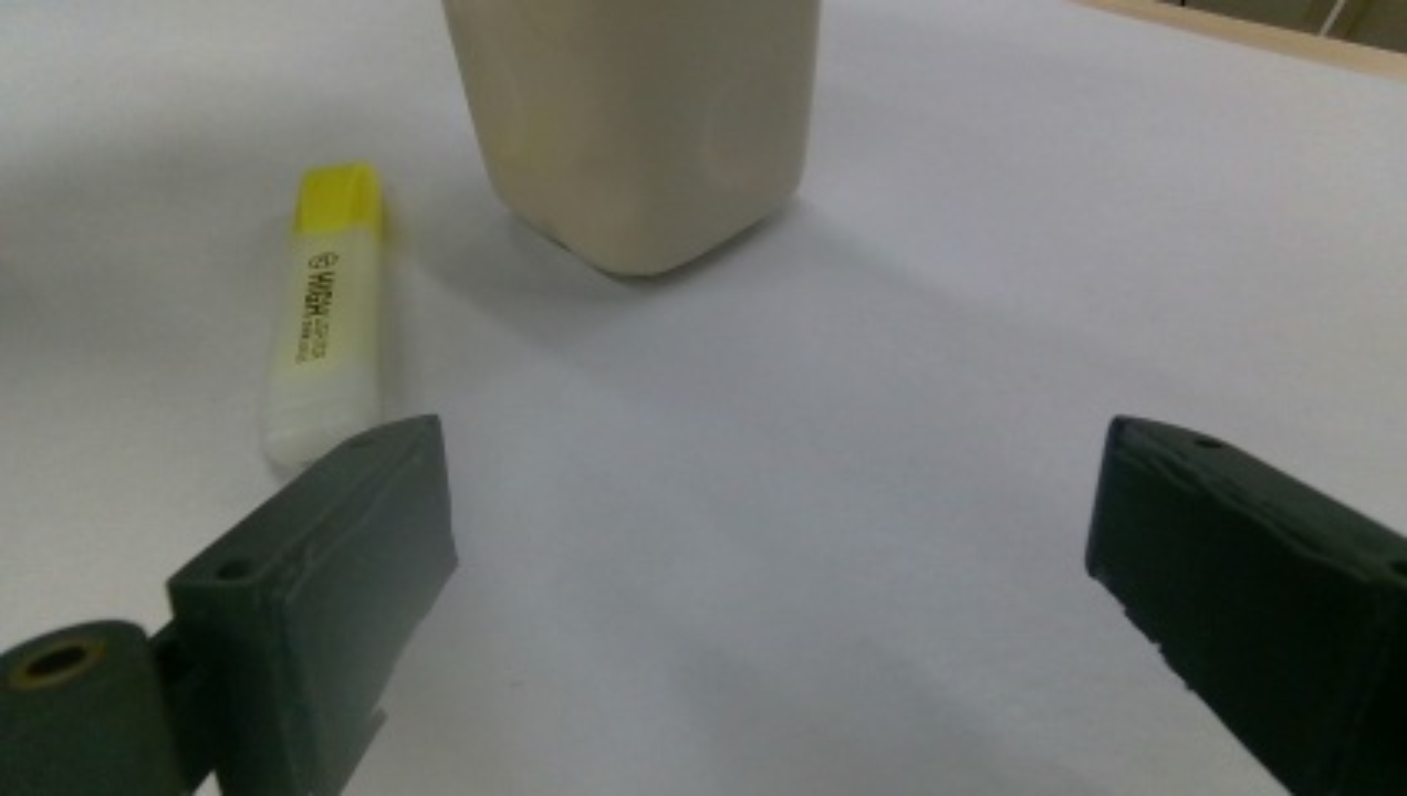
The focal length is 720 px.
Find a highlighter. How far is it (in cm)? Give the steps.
Location: (323, 313)
Edges: (275, 318), (378, 321)
Span in pixels = √((378 - 275)² + (321 - 318)²) = 103 px
Real span ≈ 2.5 cm
Depth = focal length × real span / span in pixels = 720 × 2.5 / 103 = 17.5 cm
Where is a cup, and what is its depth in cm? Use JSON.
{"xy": [642, 114], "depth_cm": 16.4}
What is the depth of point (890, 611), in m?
0.137
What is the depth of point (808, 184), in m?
0.242
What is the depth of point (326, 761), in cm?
6.6
